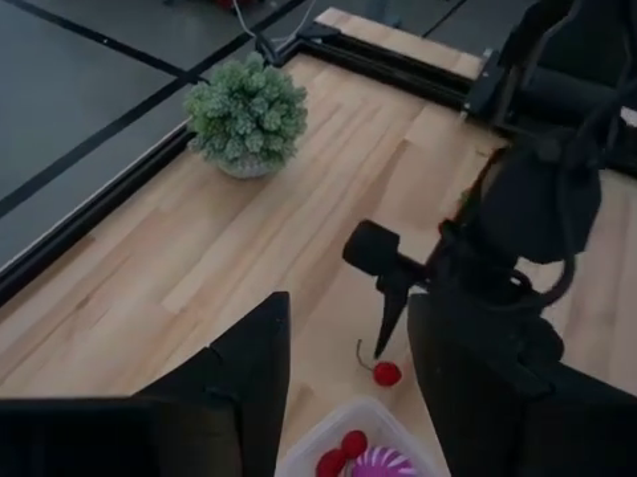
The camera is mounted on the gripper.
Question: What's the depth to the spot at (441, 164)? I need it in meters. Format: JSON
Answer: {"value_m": 0.63}

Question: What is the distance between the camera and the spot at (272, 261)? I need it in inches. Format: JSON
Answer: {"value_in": 20}

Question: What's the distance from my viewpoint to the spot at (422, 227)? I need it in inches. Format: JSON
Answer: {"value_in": 22}

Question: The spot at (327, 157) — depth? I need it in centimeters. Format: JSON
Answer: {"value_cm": 62}

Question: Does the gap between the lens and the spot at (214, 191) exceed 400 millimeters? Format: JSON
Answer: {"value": true}

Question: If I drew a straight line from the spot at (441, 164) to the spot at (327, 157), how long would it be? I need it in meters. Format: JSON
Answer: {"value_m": 0.17}

